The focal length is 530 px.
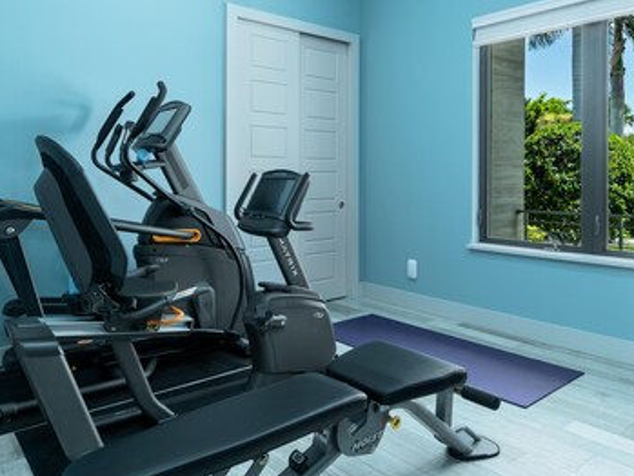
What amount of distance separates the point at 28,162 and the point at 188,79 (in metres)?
1.16

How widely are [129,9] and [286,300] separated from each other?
2.38 meters

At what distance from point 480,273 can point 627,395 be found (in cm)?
141

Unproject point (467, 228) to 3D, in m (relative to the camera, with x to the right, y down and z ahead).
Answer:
(1.16, -0.08, 4.00)

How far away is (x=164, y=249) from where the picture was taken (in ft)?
10.2

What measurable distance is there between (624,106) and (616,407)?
5.98 ft

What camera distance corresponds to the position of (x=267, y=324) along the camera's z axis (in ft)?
8.04

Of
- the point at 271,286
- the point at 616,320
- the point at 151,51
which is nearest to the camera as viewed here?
the point at 271,286

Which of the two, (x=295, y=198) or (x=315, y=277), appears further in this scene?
(x=315, y=277)

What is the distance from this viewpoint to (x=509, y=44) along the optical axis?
148 inches

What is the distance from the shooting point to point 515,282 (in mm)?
3701

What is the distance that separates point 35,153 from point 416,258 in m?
2.80

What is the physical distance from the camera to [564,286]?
340cm

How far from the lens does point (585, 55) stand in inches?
127

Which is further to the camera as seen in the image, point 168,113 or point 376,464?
point 168,113

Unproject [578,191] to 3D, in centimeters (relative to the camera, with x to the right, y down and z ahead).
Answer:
(177, -31, 342)

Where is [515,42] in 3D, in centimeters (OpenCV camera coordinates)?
(148, -146, 373)

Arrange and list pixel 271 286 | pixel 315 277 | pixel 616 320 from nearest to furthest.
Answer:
1. pixel 271 286
2. pixel 616 320
3. pixel 315 277

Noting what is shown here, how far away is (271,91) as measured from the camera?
425cm

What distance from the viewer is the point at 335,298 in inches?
193

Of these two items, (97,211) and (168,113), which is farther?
(168,113)

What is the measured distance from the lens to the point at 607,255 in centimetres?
323

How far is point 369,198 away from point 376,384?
10.1 feet
